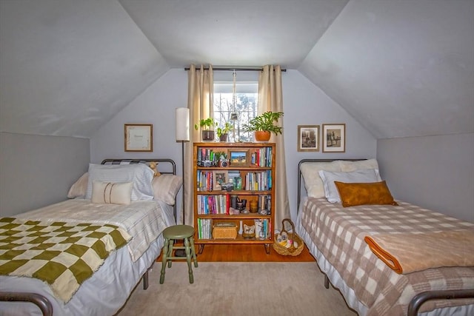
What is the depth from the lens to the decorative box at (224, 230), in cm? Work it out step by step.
Opposite edges: (212, 230), (237, 230)
True size across the line of sight ≈ 31.4 cm
Size in the image = 237 - 212 = 25 px
Focal length ≈ 250 px
Depth = focal length · true size / size in the image = 250 · 31.4 / 25 = 314.0 cm
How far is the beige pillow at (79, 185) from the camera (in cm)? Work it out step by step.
Opposite edges: (86, 172), (81, 197)
True size across the line of sight ≈ 31.0 cm
Size in the image = √((86 - 81)² + (197 - 172)²) = 25 px
Depth = focal length · true size / size in the image = 250 · 31.0 / 25 = 310.0 cm
